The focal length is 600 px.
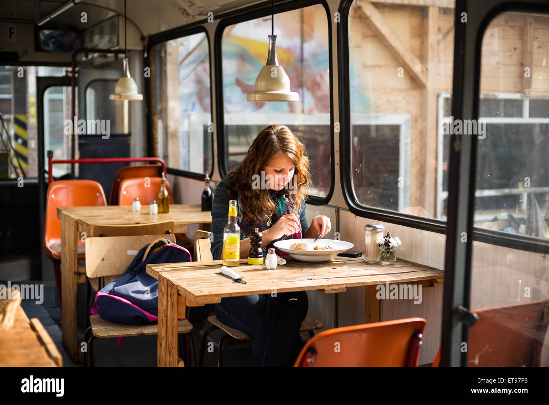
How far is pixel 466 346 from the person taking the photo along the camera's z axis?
4.97 ft

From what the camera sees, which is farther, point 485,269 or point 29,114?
point 29,114

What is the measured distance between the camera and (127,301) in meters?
2.96

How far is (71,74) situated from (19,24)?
71 centimetres

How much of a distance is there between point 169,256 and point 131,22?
393 centimetres

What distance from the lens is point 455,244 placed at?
147 cm

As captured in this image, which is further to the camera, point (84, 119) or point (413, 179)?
point (84, 119)

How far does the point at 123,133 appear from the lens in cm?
653

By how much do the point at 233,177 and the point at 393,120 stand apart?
125cm

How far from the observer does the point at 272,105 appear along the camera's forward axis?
5285mm

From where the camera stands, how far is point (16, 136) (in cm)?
824

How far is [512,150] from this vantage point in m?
1.88

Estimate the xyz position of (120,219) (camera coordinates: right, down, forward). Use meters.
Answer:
(-1.09, 0.12, 4.29)

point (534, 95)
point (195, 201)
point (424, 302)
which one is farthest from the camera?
point (195, 201)

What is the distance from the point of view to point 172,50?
20.4 ft

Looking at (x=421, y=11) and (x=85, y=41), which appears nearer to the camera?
(x=421, y=11)

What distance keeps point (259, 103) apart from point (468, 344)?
4.19 meters

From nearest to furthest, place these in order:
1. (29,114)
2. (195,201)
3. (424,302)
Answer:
1. (424,302)
2. (195,201)
3. (29,114)

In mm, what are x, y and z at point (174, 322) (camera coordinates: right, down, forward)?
(-413, 494, 2486)

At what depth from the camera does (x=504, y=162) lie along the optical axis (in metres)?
1.88

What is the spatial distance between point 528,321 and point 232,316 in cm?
146

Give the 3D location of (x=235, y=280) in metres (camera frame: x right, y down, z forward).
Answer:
(-0.16, 0.32, 2.49)

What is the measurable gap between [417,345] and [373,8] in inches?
90.1
